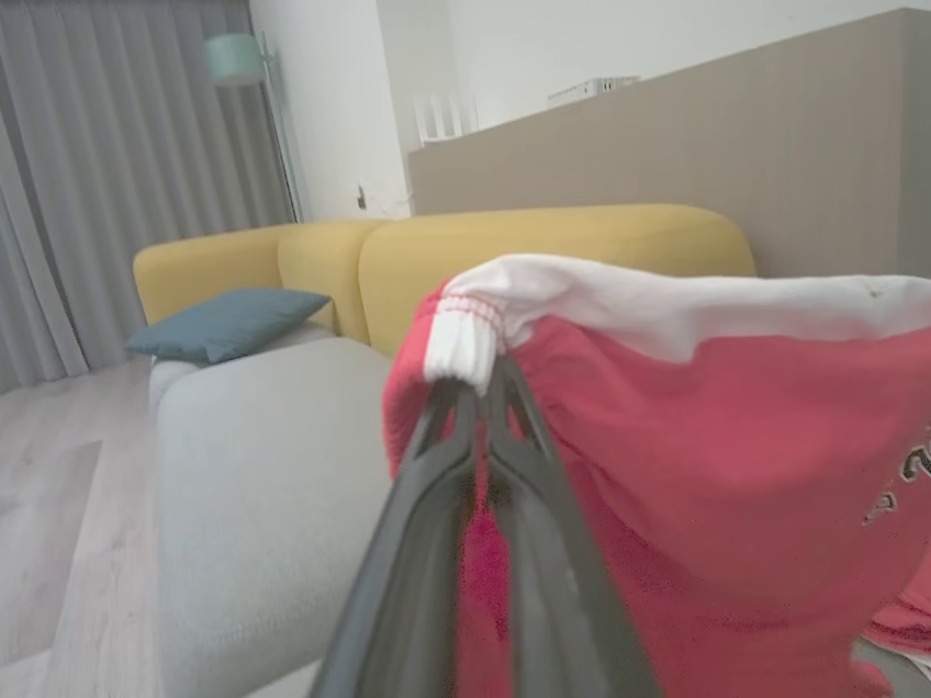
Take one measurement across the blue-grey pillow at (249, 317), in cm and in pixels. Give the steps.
Real size ≈ 50.5 cm
Endpoints: (157, 357), (310, 292)
Size in pixels = sqrt((310 - 157)^2 + (357 - 292)^2) = 166 px
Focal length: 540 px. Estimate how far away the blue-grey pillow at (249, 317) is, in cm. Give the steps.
Depth = focal length * real size / size in pixels = 540 * 50.5 / 166 = 164.3 cm
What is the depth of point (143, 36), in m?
3.108
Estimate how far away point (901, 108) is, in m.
0.645
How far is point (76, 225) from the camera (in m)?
3.072
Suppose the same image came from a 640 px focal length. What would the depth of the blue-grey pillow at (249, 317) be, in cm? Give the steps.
Depth = focal length * real size / size in pixels = 640 * 50.5 / 166 = 194.7 cm
